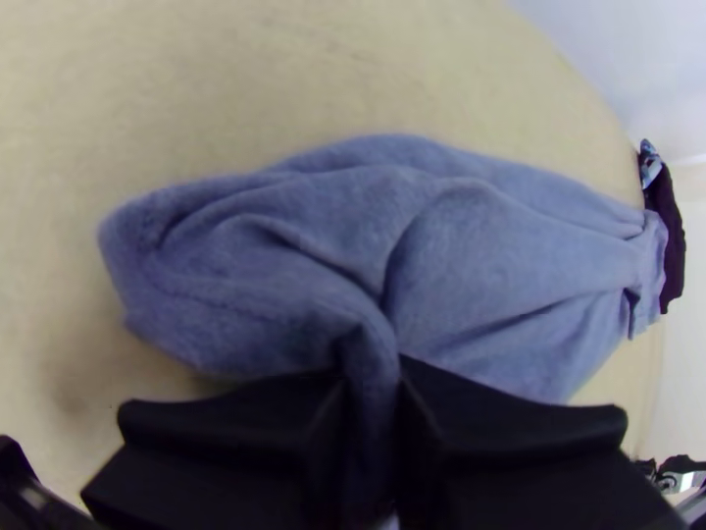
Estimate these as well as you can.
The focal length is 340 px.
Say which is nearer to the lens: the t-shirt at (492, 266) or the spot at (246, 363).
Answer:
the spot at (246, 363)
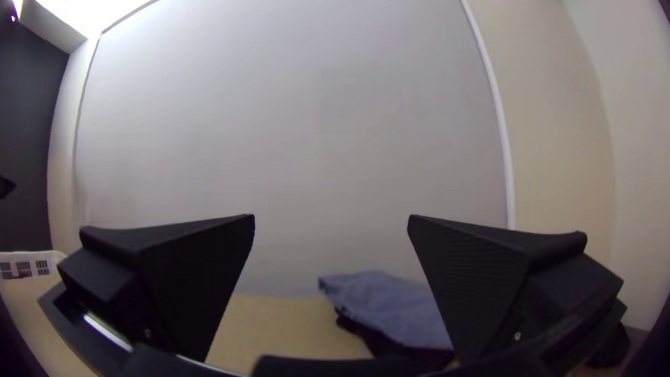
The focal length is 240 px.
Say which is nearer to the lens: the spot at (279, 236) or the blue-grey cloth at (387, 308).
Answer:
the blue-grey cloth at (387, 308)
